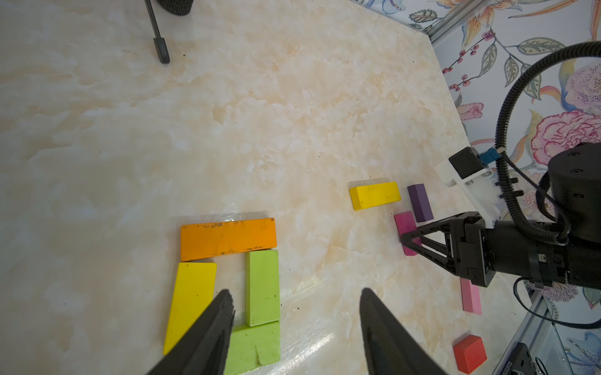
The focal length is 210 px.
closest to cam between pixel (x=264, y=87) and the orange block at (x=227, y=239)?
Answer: orange block at (x=227, y=239)
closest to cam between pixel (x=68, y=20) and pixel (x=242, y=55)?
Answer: pixel (x=68, y=20)
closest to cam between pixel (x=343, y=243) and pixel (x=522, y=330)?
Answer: pixel (x=343, y=243)
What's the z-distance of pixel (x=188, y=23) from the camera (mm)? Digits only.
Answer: 247
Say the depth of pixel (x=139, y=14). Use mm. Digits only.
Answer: 222
